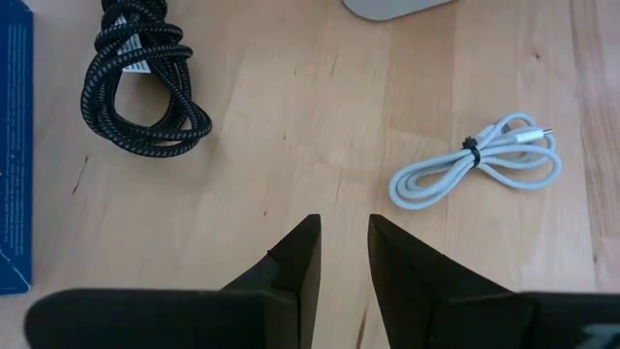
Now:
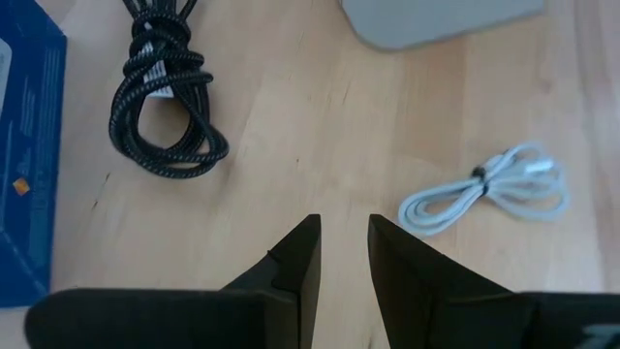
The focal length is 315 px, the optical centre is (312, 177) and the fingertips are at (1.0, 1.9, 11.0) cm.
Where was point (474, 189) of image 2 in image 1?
[465, 161]
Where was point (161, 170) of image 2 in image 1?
[139, 148]
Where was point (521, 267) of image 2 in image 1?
[512, 239]
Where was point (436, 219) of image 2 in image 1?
[428, 192]
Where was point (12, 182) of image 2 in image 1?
out of view
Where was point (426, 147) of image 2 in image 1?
[416, 120]
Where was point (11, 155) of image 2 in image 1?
out of view
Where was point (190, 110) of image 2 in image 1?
[170, 86]
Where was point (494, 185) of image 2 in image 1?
[485, 156]
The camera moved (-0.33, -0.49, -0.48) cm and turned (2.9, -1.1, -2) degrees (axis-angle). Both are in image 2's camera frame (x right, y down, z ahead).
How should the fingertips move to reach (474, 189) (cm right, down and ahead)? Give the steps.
Match in image 1: (465, 161)
Lens distortion: small
With the camera's turn undone = (465, 161) rotated by (-2.9, 1.1, 2) degrees = (473, 182)
Shift in y = 182 - 189 = -7 px, too small to triangulate
Depth by eye ≈ 17.9 cm
Right of the camera = (x - centre x) · depth / focal length = (474 - 312) · 17.9 / 315 = 9.2 cm
Down from the camera = (y - centre y) · depth / focal length = (189 - 177) · 17.9 / 315 = 0.7 cm
Offset = (right, down, depth) - fingertips = (9.2, 0.7, 17.9) - (1.0, 1.9, 11.0) = (8.2, -1.2, 6.9) cm
If I closed now, would that point be between the fingertips? no
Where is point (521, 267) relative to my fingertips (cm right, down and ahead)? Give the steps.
Match in image 1: (512, 239)
Lens distortion: small
With the camera's turn undone = (512, 239) rotated by (-2.9, 1.1, 2) degrees = (520, 264)
Shift in y = 264 - 267 = -3 px, too small to triangulate
Depth by eye ≈ 17.9 cm
Right of the camera ≈ 12.0 cm
Down from the camera ≈ 5.2 cm
Offset = (right, down, depth) - fingertips = (12.0, 5.2, 17.9) - (1.0, 1.9, 11.0) = (11.0, 3.3, 6.9) cm
If I closed now, would that point be between the fingertips? no
